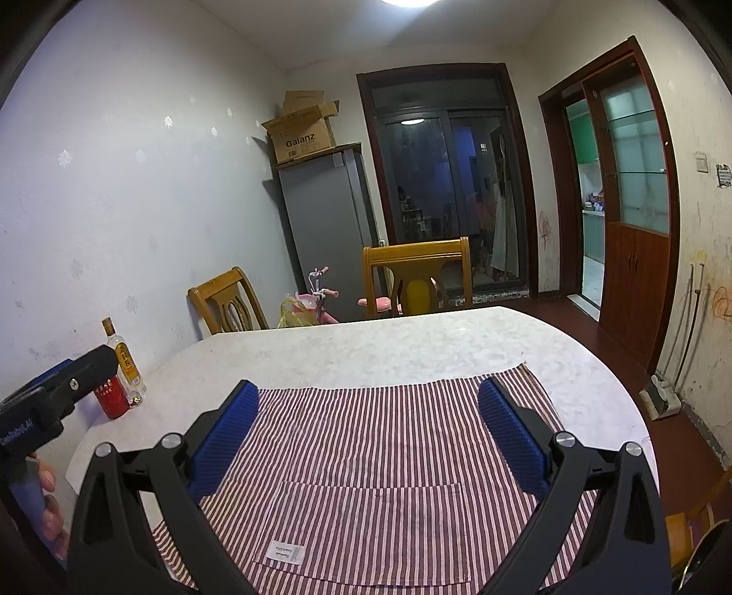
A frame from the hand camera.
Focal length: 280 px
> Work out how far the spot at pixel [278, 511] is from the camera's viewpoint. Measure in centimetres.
The spot at pixel [278, 511] sits about 28.5cm away.
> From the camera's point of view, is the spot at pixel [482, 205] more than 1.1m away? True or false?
True
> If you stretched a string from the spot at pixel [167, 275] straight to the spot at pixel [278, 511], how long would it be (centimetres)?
99.9cm or so.
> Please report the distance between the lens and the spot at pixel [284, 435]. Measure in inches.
Depth: 17.3in.
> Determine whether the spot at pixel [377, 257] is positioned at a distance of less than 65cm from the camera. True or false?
False
